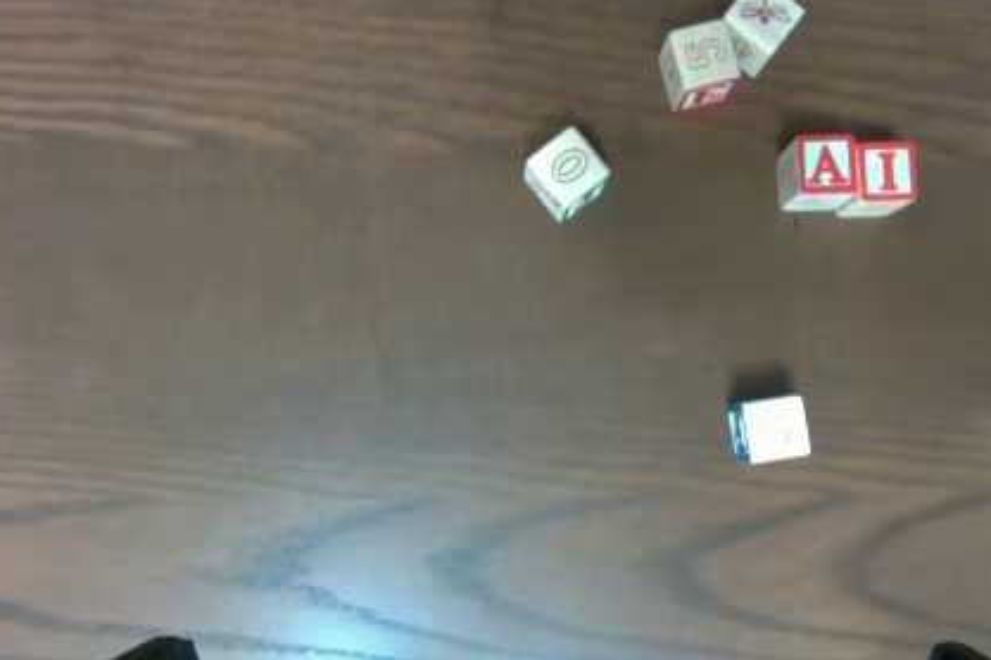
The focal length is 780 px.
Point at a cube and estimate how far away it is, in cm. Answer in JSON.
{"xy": [697, 60], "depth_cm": 37.8}
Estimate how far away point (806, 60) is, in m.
0.41
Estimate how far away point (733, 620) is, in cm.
40.4
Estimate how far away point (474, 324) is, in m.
0.40
